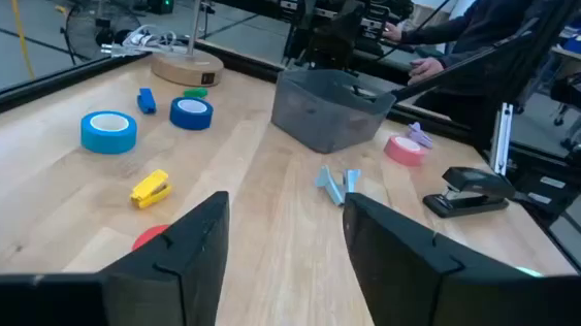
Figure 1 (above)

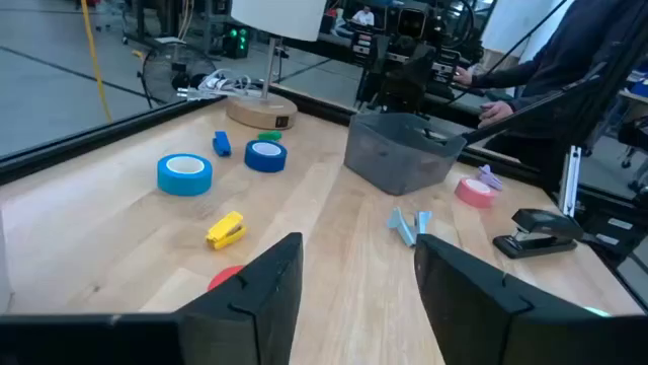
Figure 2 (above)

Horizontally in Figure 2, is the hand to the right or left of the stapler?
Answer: left
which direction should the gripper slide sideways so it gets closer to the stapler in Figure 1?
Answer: right
